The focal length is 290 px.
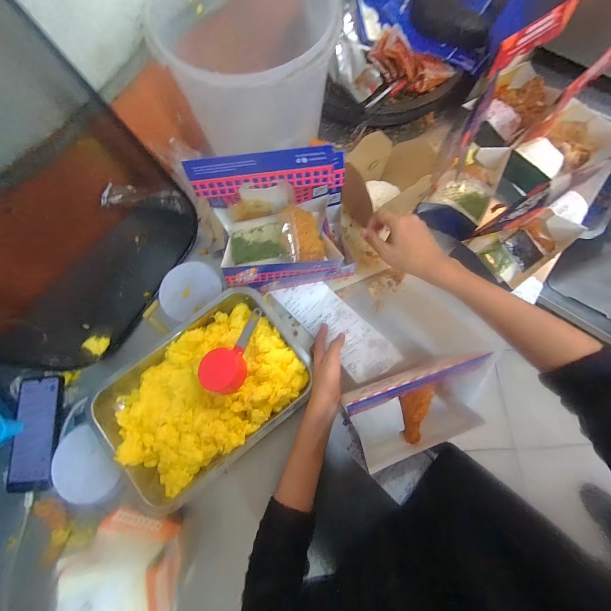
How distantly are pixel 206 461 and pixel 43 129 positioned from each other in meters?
0.538

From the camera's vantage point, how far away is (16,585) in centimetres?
42.3

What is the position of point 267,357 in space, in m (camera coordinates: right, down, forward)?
(-0.057, 0.079, 0.434)

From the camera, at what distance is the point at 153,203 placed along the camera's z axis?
536mm

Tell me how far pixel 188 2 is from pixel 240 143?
0.635 feet

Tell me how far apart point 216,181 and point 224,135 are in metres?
0.208

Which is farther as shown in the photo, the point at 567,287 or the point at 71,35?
the point at 567,287

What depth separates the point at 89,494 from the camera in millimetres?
426

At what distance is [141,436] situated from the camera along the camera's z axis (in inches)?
16.49

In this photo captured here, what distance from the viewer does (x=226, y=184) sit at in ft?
1.183

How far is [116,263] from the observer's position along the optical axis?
22.49 inches

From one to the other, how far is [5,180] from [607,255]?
5.012ft

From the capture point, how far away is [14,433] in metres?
0.450

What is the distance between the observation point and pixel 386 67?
551mm

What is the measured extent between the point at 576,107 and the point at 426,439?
655 millimetres

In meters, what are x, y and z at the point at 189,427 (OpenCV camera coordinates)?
(-0.167, 0.176, 0.418)

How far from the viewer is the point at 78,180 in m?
0.503

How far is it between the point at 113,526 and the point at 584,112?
1014mm

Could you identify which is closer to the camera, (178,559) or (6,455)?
(178,559)

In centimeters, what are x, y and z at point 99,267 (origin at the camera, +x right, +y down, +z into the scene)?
(-39.5, -7.2, 55.5)

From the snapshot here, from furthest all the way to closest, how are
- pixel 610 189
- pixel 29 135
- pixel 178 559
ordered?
pixel 610 189, pixel 29 135, pixel 178 559

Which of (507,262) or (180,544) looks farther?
(507,262)

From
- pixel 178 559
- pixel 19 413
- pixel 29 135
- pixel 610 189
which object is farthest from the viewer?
pixel 610 189
